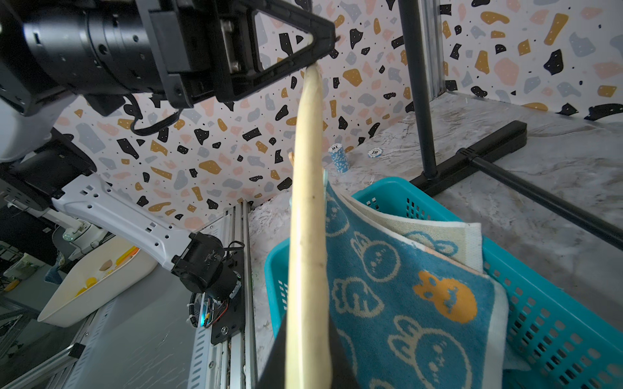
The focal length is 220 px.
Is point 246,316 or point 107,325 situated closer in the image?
point 246,316

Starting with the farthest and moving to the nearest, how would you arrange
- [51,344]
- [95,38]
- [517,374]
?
[51,344]
[517,374]
[95,38]

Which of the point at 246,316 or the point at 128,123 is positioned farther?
the point at 128,123

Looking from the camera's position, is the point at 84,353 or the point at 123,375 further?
the point at 84,353

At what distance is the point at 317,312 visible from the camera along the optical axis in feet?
0.198

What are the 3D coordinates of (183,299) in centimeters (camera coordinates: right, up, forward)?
(-30.6, -24.6, 53.9)

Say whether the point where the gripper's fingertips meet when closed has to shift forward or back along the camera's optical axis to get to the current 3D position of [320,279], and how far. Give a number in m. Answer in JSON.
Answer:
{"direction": "back", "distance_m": 0.032}

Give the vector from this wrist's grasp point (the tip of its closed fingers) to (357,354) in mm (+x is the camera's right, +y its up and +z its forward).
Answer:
(47, -93, 112)

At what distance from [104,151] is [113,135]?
54 mm

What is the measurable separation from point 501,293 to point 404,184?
0.168 metres

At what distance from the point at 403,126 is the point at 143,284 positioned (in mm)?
898

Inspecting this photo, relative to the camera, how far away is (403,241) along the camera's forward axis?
286mm

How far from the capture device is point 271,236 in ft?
1.852

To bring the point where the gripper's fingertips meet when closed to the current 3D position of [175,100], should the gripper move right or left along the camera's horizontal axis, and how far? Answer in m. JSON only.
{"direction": "left", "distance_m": 0.079}

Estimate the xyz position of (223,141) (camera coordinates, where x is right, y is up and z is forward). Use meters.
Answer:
(-0.248, 0.144, 0.649)

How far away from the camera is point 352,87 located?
0.664 meters

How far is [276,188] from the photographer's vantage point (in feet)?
2.499

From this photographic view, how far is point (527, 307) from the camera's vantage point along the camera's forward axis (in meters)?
0.208

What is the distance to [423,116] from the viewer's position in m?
0.351

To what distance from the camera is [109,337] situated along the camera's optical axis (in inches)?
22.15

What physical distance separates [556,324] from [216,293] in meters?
0.483

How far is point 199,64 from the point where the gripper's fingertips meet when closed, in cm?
13.8

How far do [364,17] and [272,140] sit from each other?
1.319ft

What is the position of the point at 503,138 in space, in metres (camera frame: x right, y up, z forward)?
(0.369, 0.095, 0.409)

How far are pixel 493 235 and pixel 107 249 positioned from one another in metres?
1.176

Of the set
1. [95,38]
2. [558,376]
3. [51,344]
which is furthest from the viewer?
[51,344]

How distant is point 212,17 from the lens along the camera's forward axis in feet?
0.406
